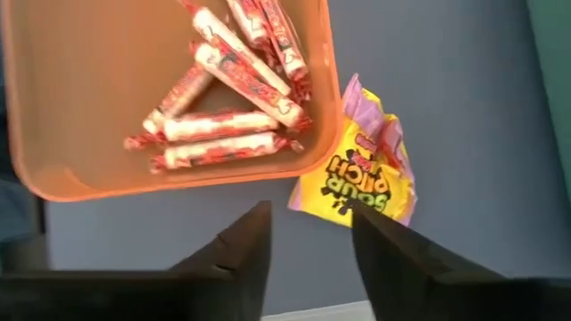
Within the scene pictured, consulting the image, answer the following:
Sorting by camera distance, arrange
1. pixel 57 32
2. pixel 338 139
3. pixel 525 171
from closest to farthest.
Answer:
pixel 338 139, pixel 57 32, pixel 525 171

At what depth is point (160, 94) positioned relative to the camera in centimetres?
17.1

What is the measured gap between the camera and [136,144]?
0.525 ft

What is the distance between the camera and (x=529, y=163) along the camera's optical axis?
15.9 cm

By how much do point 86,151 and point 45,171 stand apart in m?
0.03

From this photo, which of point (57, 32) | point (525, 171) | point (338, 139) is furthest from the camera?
point (525, 171)

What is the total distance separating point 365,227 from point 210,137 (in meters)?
0.10

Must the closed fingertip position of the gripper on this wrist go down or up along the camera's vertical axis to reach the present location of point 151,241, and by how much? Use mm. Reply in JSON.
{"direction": "down", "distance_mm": 30}

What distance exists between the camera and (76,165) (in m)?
0.13

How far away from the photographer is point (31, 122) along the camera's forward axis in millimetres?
114

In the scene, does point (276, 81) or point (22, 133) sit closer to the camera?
point (22, 133)

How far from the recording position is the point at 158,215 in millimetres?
174

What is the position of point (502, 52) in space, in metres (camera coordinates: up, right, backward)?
(0.062, 0.121, -0.161)

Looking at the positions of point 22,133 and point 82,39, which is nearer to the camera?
point 22,133

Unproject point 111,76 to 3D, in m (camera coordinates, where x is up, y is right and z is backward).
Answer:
(0.049, -0.101, -0.163)

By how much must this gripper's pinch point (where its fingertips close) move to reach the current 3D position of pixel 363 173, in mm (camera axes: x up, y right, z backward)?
(12, 27, -34)

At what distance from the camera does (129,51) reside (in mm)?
172

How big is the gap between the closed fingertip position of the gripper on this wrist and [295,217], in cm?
6.1

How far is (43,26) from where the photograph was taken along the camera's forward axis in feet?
0.41

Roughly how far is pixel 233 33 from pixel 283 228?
116 mm

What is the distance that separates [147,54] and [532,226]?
24.3cm

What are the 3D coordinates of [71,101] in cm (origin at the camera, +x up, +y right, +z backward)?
(2.8, -10.2, -13.4)

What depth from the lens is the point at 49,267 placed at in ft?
0.57

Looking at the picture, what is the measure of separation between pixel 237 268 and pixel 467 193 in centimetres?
15.2

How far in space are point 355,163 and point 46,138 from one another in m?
0.14

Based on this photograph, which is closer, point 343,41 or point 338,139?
point 338,139

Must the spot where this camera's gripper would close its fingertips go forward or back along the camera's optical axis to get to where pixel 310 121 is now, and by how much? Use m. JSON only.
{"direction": "forward", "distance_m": 0.041}
